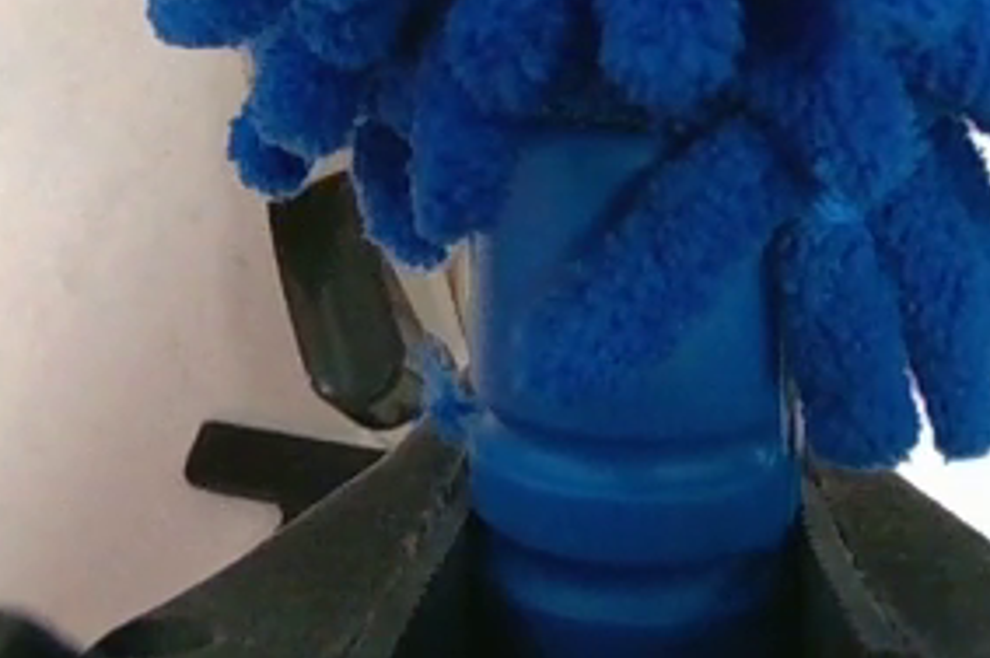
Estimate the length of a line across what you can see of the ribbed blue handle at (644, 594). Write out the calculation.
Actual span ≈ 2.3 cm
Edge pixels: (488, 594), (781, 594)
Span in the image = 781 - 488 = 293 px
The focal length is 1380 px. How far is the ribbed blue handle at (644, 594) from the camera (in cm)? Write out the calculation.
Depth = focal length × actual span / span in the image = 1380 × 2.3 / 293 = 10.8 cm
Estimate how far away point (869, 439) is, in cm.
10.4
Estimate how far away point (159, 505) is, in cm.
41.1
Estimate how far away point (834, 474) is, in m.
0.107
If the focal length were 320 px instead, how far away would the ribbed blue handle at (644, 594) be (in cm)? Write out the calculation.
Depth = focal length × actual span / span in the image = 320 × 2.3 / 293 = 2.5 cm
